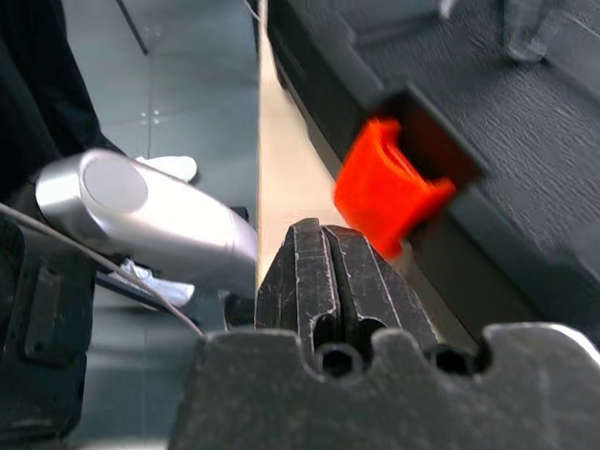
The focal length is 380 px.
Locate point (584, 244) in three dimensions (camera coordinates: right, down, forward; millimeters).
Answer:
(69, 5, 91)

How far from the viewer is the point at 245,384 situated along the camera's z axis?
0.150 ft

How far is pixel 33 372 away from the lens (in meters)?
0.220

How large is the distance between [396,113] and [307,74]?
47mm

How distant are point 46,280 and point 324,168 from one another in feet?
0.663

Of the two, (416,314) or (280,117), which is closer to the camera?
(416,314)

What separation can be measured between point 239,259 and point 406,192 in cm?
31.8

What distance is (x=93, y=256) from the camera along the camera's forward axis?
1.006 feet

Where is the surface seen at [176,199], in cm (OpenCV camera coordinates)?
(-11.9, -2.5, 36.3)

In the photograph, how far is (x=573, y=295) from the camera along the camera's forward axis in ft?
0.270

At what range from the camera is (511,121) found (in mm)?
108

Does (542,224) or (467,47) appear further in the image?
(467,47)

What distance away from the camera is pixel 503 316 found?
89 mm

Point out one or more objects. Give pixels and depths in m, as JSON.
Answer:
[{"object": "latch", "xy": [383, 187], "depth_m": 0.109}]

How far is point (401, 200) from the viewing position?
105mm

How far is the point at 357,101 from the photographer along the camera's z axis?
0.112 meters
